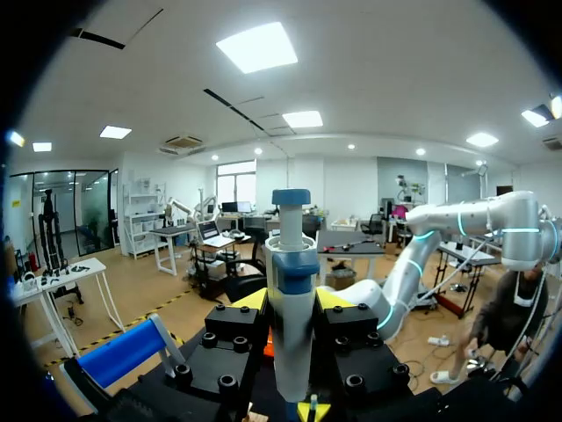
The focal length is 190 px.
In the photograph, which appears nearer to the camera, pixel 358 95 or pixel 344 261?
pixel 358 95

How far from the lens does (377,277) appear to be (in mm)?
2803

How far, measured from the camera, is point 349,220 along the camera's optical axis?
3913mm

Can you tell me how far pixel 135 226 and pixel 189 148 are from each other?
7.596 feet

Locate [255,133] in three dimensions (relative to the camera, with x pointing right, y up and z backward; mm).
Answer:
(-731, 1799, -3524)

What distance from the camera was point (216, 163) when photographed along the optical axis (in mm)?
5646

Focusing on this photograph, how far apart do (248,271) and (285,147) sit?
3049 mm

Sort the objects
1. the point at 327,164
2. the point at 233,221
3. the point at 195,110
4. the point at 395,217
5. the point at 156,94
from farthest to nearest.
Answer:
the point at 233,221
the point at 327,164
the point at 395,217
the point at 195,110
the point at 156,94

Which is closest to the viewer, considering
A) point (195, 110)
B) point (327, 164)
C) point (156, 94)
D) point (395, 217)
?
point (156, 94)

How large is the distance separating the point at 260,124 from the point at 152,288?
331.2cm

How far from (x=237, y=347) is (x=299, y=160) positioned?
5496 millimetres

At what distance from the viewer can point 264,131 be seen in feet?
11.329

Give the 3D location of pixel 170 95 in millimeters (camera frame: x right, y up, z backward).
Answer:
(-1504, 1569, -1586)

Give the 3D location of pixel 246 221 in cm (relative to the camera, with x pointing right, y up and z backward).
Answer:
(-131.2, -3.0, -546.1)

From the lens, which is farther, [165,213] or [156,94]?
[165,213]

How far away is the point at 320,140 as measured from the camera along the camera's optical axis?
148.40 inches

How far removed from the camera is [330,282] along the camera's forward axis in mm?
2279

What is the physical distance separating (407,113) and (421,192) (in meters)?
1.350

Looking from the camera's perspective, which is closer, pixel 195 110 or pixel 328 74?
pixel 328 74

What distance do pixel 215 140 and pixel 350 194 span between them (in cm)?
377.4

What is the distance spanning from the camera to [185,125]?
2610 mm

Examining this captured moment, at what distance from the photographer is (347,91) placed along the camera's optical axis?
1.886 meters

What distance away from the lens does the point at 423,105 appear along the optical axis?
175.4 centimetres
